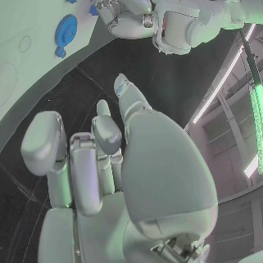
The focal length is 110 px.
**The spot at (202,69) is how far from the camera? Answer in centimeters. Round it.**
Its depth is about 99 cm.

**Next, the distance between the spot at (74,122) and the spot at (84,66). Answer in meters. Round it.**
roughly 0.38 m

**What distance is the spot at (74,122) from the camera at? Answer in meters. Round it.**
Estimated at 0.72 m.

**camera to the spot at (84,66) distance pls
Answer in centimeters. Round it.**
Maybe 79 cm.

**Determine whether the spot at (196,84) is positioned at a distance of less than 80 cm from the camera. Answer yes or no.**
No.

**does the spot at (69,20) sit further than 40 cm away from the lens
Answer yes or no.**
No.

